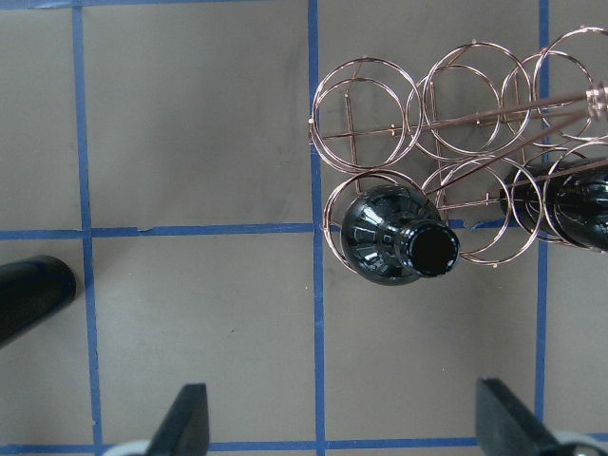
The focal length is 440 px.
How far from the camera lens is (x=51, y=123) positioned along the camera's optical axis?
45.8cm

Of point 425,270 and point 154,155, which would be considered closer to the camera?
point 425,270

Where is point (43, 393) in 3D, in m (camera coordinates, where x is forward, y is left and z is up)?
(0.478, 0.292, -0.185)

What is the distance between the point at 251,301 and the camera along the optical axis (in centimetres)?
47.0

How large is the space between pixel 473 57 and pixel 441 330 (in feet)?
0.943

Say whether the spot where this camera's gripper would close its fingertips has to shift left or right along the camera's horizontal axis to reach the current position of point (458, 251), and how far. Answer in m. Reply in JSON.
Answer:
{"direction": "right", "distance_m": 0.060}

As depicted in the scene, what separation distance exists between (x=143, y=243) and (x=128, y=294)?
0.058 meters

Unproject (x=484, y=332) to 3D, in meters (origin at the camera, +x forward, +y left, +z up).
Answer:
(0.471, -0.188, -0.116)

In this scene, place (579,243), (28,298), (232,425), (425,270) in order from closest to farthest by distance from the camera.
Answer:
(425,270)
(579,243)
(28,298)
(232,425)

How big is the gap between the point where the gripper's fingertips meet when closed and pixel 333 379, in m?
0.334

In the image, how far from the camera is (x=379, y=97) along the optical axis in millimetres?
454

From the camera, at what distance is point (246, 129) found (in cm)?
45.7

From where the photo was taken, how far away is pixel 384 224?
28.0cm

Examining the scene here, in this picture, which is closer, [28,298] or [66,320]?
[28,298]

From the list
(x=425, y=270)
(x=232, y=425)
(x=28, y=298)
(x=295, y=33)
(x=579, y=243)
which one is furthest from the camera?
(x=232, y=425)

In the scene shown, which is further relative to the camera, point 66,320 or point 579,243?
point 66,320

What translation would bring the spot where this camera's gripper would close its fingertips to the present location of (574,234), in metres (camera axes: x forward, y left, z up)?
(0.172, -0.190, 0.053)

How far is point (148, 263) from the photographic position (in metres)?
0.468

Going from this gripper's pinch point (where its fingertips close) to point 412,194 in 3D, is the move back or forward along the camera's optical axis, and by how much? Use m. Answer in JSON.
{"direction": "forward", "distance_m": 0.144}

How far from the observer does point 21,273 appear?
0.401 m

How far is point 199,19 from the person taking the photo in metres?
0.449

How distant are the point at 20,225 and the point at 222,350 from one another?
253mm

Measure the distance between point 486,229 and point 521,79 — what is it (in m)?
0.158

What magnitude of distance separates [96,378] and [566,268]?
0.520 m

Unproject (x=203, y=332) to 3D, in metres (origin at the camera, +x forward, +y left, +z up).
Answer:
(0.473, 0.114, -0.115)

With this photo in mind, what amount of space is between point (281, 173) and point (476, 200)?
0.676 feet

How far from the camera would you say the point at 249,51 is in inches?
17.78
